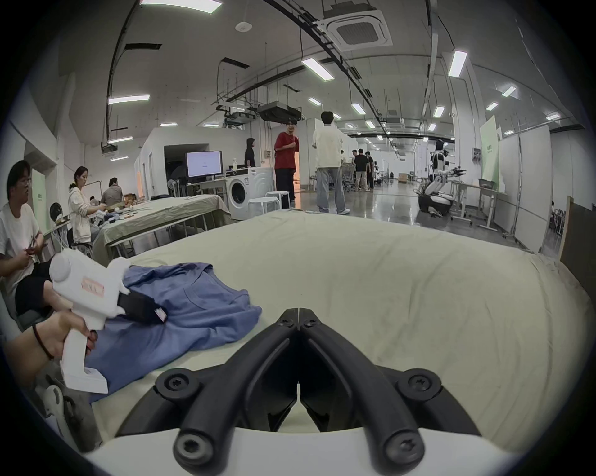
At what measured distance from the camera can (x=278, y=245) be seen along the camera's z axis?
0.601m

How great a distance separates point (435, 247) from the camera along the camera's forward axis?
516 mm

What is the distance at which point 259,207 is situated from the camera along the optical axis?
6.190ft

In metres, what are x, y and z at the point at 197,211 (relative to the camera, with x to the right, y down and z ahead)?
(-0.935, -0.248, 1.462)

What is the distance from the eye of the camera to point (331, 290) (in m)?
0.355

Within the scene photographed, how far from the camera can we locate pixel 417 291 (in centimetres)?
31.3

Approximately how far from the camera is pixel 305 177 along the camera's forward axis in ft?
23.644

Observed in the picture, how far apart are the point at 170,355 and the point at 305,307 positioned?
248 mm

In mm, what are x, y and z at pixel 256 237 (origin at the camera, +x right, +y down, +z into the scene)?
(-164, -5, 693)

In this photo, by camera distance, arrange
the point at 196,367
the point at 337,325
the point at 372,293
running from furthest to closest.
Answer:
the point at 372,293 → the point at 337,325 → the point at 196,367

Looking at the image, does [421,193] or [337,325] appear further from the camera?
[421,193]

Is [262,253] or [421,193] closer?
[262,253]

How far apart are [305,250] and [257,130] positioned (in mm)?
8133

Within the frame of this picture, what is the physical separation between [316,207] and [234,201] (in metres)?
1.827

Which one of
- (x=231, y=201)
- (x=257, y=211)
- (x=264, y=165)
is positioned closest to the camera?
(x=257, y=211)

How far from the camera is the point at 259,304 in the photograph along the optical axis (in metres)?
0.320

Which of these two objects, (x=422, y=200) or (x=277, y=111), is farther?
(x=277, y=111)

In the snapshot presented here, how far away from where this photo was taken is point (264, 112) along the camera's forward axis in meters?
5.596

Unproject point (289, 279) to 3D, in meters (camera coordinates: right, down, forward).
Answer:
(-0.020, 0.096, 0.402)

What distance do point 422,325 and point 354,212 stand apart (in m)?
3.334

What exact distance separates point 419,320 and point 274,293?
0.286 meters

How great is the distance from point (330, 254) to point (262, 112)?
719.8 cm

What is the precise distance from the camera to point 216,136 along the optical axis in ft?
19.667
